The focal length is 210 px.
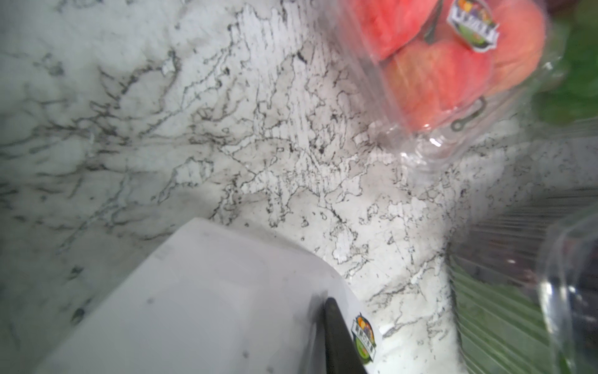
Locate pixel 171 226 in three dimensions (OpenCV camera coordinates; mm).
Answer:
(-58, 15, 90)

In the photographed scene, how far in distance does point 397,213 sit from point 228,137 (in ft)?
0.321

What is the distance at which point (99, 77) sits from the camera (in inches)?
3.24

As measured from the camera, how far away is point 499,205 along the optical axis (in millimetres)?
141

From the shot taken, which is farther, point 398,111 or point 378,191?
point 378,191

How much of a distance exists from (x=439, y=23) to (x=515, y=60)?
0.042 meters

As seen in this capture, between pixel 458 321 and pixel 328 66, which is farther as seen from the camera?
pixel 458 321

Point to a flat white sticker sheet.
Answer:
(210, 307)

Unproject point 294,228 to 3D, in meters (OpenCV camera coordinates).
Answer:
(-0.006, 0.018, 0.104)

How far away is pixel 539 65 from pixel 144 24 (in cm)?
17.6

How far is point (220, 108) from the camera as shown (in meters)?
0.094

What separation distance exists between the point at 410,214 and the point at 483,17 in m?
0.087

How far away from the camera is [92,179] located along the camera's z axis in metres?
0.083

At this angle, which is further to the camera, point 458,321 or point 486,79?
point 458,321

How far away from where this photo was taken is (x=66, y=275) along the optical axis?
8.1 cm

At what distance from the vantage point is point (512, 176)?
14.3 cm

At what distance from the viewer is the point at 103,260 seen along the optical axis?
0.277 ft

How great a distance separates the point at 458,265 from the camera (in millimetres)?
119
